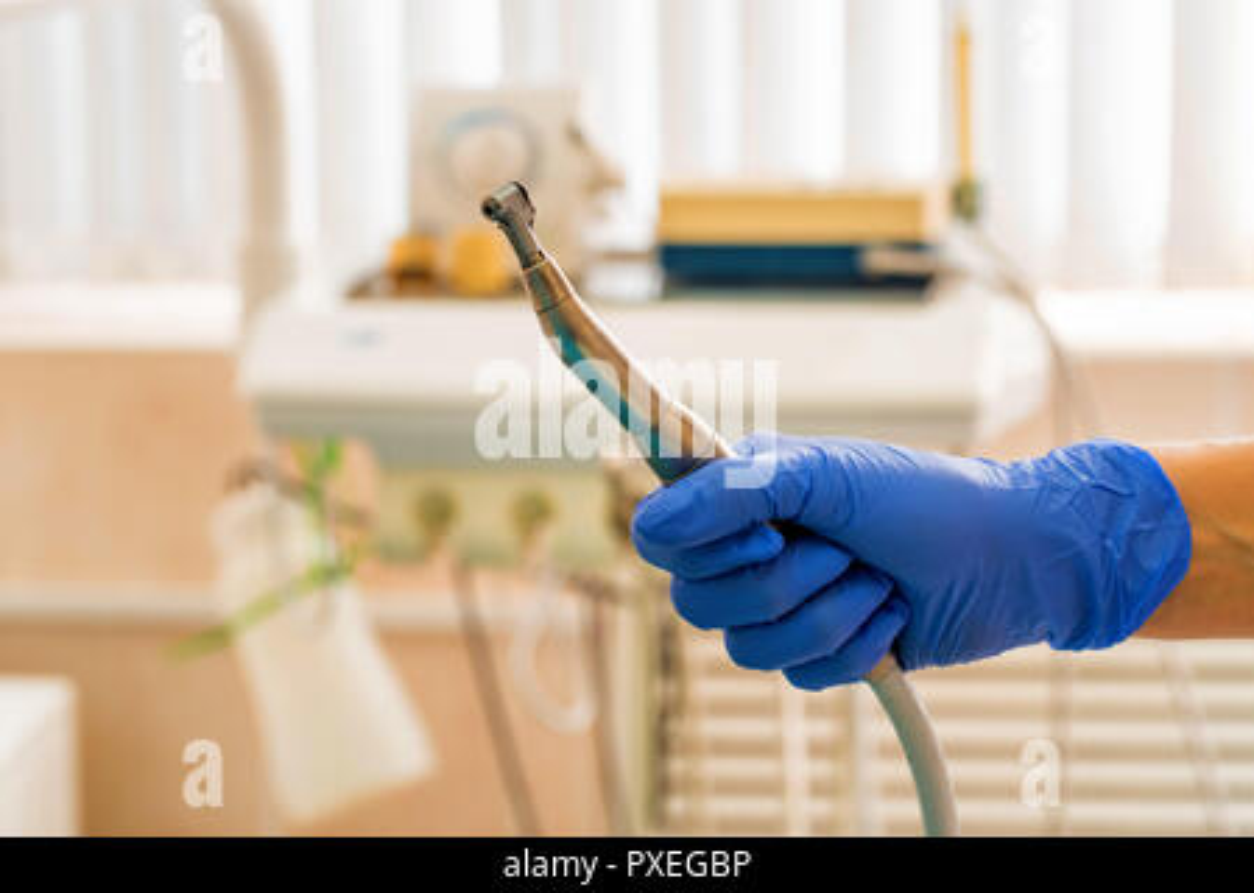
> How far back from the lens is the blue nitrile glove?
~76.2 cm
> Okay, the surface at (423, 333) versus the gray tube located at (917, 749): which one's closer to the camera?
The gray tube located at (917, 749)
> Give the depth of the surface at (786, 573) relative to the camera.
~70.8 cm
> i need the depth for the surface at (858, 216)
~113.7 cm
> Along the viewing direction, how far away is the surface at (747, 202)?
~114.2 cm
